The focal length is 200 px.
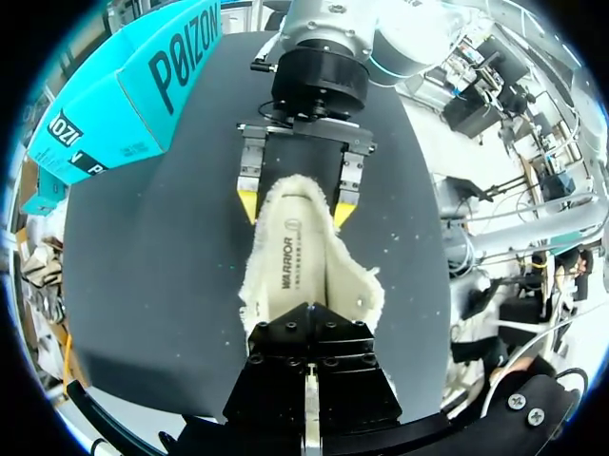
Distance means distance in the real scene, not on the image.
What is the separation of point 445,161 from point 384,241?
1.723m

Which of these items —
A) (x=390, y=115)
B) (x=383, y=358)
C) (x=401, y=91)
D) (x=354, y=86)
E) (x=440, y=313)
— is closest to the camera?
(x=354, y=86)

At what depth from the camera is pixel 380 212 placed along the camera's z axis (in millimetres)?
262

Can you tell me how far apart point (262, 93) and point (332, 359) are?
0.345 m

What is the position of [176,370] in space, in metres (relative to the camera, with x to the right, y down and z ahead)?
(-0.167, 0.171, 0.164)

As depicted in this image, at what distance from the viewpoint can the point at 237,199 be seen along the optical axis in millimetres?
223

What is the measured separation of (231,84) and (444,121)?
217.4cm

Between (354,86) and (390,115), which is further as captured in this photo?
(390,115)

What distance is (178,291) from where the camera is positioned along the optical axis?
0.188 metres

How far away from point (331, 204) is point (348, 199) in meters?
0.049

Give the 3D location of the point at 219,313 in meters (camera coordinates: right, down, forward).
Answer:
(-0.101, 0.088, 0.195)

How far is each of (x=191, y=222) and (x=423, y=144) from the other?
174.4cm

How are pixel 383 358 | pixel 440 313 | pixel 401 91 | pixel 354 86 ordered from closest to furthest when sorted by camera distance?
pixel 354 86 < pixel 383 358 < pixel 440 313 < pixel 401 91

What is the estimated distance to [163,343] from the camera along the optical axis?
168 millimetres

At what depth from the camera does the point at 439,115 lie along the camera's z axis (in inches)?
59.56

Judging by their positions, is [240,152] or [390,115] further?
[390,115]

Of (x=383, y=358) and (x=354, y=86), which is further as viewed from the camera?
(x=383, y=358)

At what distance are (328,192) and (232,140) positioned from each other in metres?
0.147

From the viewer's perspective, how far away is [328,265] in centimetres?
18.5

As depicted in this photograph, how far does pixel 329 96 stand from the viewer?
109 mm

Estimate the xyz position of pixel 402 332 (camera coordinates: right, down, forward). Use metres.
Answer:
(0.128, 0.140, 0.238)

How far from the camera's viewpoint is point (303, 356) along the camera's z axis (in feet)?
0.223

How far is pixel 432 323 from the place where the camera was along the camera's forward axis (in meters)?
0.253
